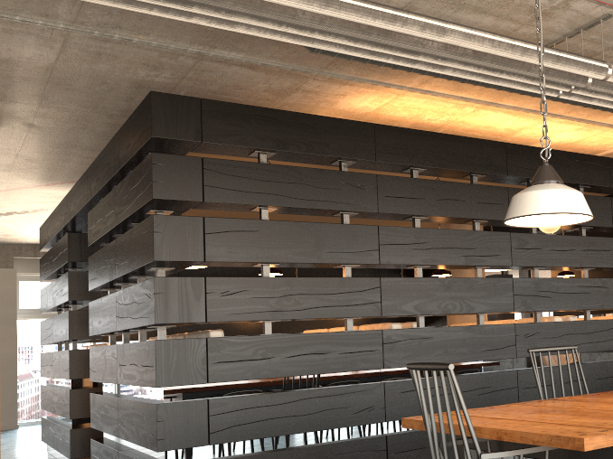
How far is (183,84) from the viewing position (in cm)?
626

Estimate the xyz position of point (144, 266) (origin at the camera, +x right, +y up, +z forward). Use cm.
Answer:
(-98, -25, 541)

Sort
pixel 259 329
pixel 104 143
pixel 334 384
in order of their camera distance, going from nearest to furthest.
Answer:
pixel 334 384 < pixel 104 143 < pixel 259 329

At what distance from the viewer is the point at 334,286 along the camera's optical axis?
552cm

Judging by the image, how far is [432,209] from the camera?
5.91 metres

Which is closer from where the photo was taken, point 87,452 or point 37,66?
point 37,66

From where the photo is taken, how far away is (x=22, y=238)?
14.3 metres

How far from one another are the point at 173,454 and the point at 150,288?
104 cm

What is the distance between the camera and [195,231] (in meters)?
5.25

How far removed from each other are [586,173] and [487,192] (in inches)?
45.4

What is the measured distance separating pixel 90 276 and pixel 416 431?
3204 millimetres

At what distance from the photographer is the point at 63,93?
21.6ft

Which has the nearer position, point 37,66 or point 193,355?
point 193,355

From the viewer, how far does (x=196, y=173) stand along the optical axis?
531 centimetres

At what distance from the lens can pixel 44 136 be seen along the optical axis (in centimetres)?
787

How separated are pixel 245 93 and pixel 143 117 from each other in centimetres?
115

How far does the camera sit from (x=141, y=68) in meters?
5.95

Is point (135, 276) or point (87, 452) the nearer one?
point (135, 276)

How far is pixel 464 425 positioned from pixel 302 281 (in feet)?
9.25

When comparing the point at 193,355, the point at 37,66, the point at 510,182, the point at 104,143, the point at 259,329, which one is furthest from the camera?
the point at 259,329

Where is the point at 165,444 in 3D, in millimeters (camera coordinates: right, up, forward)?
(-807, -1308, 4987)

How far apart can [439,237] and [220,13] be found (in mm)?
2583

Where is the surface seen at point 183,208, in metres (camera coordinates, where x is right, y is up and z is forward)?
(-0.76, 0.13, 5.53)
